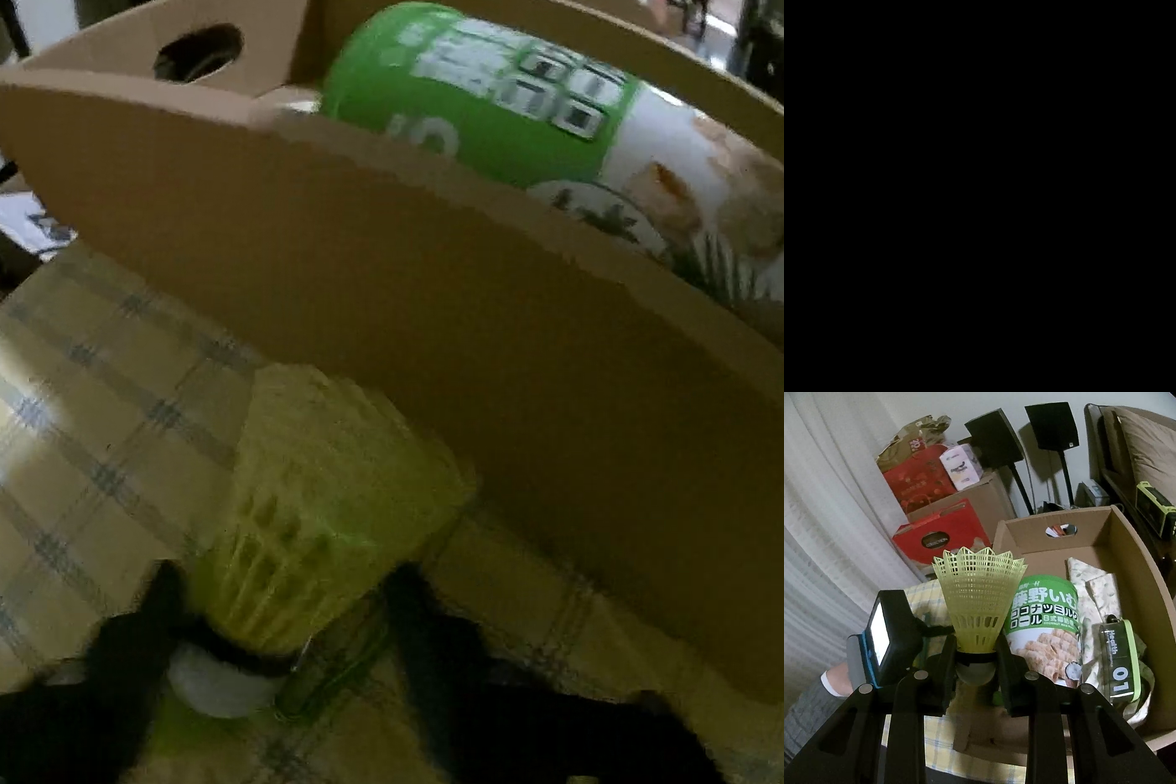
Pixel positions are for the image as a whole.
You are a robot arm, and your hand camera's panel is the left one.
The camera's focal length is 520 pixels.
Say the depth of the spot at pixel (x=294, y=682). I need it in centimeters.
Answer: roughly 11.1 centimeters
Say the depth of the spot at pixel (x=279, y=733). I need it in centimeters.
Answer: roughly 10.3 centimeters
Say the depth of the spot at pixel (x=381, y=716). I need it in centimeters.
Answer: roughly 10.8 centimeters
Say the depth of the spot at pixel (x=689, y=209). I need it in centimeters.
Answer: roughly 9.1 centimeters
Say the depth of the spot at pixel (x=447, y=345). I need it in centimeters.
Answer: roughly 10.6 centimeters
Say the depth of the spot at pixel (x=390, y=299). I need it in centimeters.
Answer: roughly 10.6 centimeters
